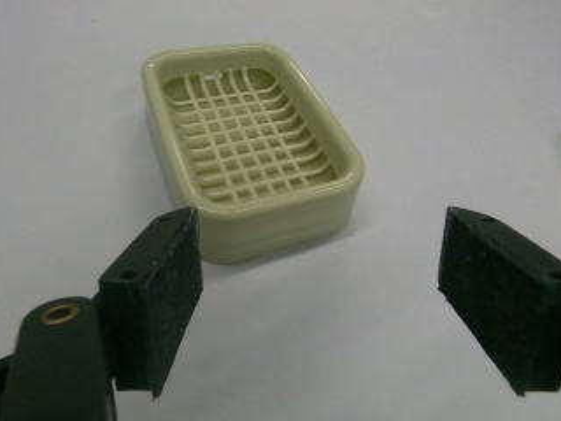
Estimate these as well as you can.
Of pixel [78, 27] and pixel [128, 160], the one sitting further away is pixel [78, 27].
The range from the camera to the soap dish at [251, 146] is 198 mm.
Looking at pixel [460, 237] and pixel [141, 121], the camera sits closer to pixel [460, 237].
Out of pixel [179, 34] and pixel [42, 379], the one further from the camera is pixel [179, 34].
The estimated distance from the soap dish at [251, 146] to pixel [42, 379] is 157 mm.
